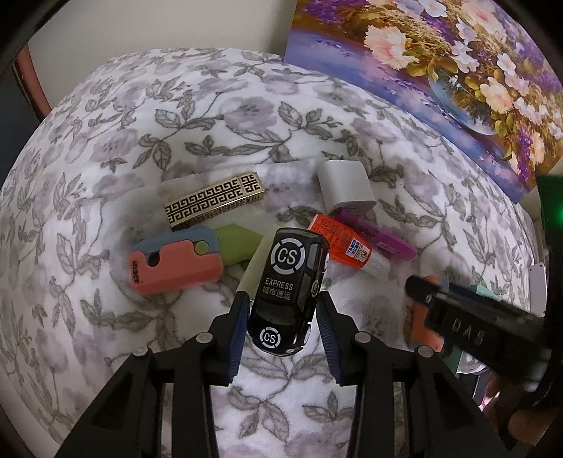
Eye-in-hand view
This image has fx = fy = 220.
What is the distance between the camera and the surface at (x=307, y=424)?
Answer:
0.125 m
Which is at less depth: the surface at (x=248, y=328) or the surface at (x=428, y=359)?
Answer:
the surface at (x=428, y=359)
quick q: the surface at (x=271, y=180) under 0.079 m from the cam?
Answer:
no
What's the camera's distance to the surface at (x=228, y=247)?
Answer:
0.151 m
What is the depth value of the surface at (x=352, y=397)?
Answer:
0.136 m
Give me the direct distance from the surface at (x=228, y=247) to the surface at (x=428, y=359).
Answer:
0.136 m
